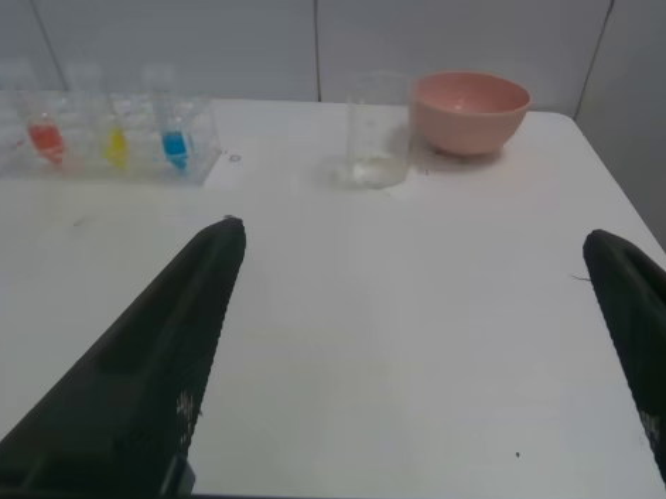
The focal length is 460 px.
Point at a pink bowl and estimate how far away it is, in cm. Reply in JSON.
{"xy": [456, 94], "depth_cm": 62.3}
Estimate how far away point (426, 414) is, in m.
0.30
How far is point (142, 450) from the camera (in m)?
0.07
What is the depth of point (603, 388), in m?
0.32
